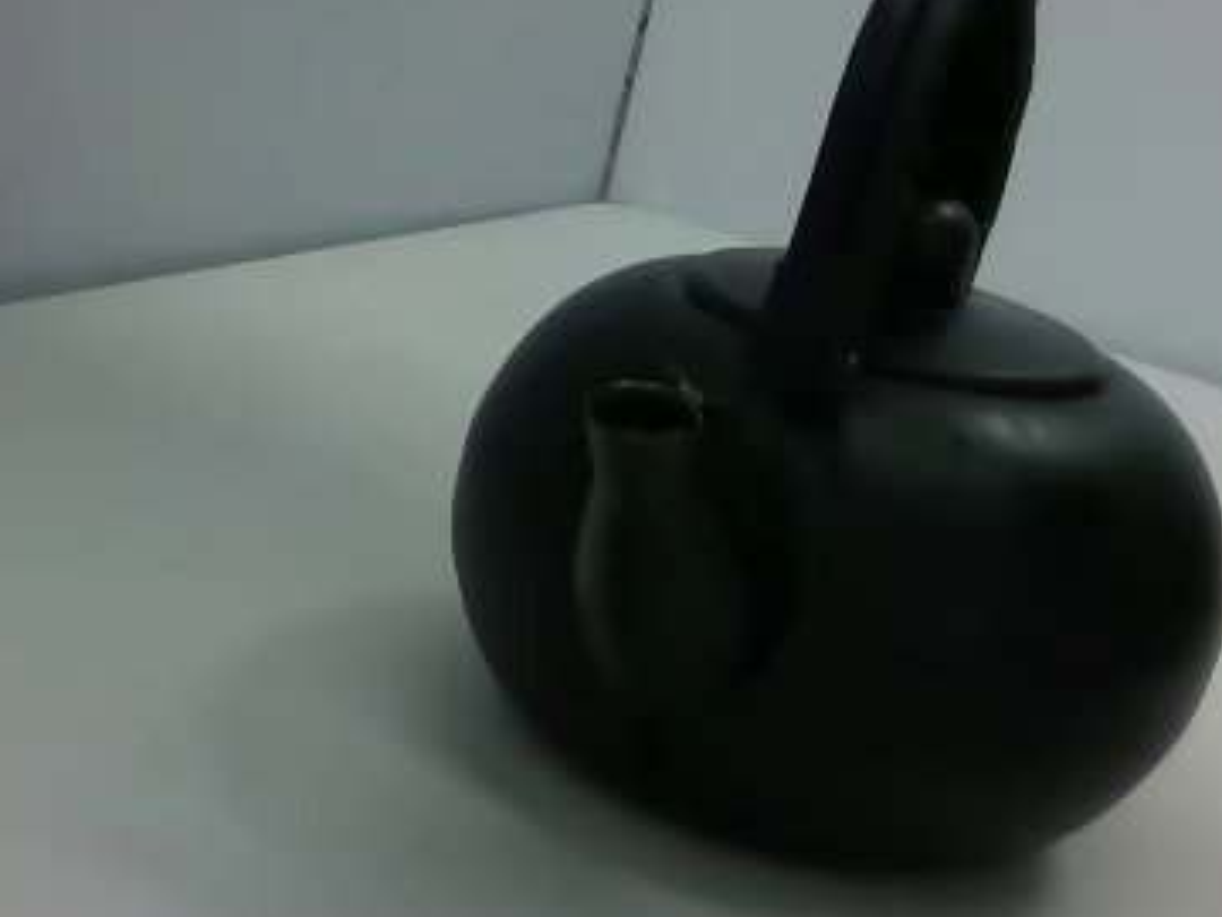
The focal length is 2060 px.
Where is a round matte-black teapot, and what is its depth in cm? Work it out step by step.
Location: (840, 606)
Endpoints: (700, 255), (1188, 718)
Span in pixels = sqrt((1188 - 700)^2 + (718 - 255)^2) = 673 px
Real span ≈ 11.4 cm
Depth = focal length * real span / span in pixels = 2060 * 11.4 / 673 = 34.9 cm
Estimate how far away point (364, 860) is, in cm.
33.4
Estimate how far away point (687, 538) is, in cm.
29.5
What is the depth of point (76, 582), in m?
0.41
